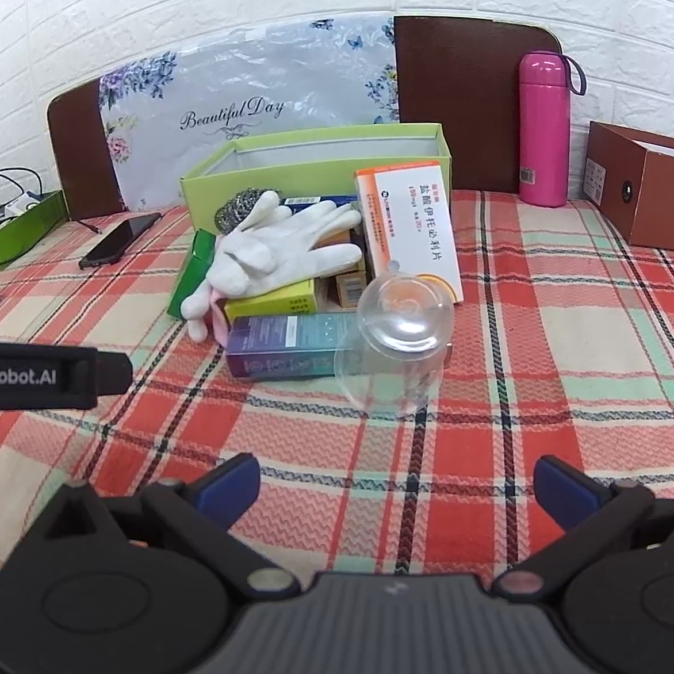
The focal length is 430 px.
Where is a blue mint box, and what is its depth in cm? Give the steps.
Pixel: (267, 347)
Opposite edges: (226, 350), (337, 344)
Size in the image = √((337 - 226)² + (350 - 344)²) = 111 px
Physical size ≈ 7.2 cm
Distance from the camera = focal length · physical size / size in the image = 430 · 7.2 / 111 = 27.9 cm
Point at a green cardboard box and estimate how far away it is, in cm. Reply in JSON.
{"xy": [283, 168], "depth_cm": 37.6}
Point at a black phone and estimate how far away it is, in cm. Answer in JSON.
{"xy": [111, 249], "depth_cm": 45.9}
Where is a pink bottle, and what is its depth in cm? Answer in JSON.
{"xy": [545, 77], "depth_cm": 40.0}
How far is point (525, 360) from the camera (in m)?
0.290
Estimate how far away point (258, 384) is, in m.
0.277
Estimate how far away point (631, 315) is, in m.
0.322
